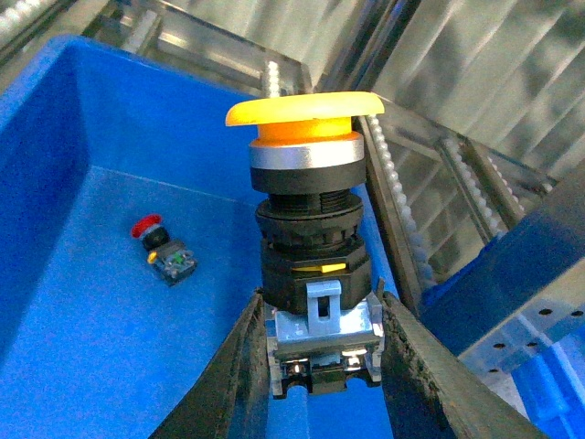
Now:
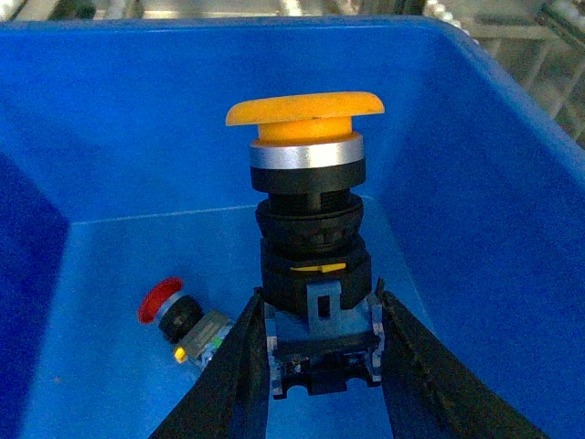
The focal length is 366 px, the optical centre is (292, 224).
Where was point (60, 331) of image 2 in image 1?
[70, 227]
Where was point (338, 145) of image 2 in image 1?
moved
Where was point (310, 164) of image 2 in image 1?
moved
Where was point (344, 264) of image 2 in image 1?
moved
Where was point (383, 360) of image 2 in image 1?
on the gripper
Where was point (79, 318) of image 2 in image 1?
[84, 224]
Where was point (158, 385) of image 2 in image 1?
[132, 273]
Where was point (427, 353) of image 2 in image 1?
on the gripper
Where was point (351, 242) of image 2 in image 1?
on the gripper
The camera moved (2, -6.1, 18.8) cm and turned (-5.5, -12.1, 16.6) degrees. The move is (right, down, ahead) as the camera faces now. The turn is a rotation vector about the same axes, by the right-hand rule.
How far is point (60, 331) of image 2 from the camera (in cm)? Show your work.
Same point in image 1: (70, 227)
Lens distortion: small
With the camera's turn undone = (70, 227) rotated by (5.5, 12.1, -16.6) degrees = (169, 240)
Parallax in x = 169 − 60 = 109 px
Pixels from centre = 169 − 292 = -123 px
Depth = (focal length × move right − pixels from centre × move ahead) / parallax = (366 × 2 − (-123) × 18.8) / 109 = (732 − (-2312.4)) / 109 = 3044.4 / 109 = 27.9 cm
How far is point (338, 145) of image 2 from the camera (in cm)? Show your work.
Same point in image 1: it moved, so can't triangulate
Estimated depth ≈ 8.1 cm
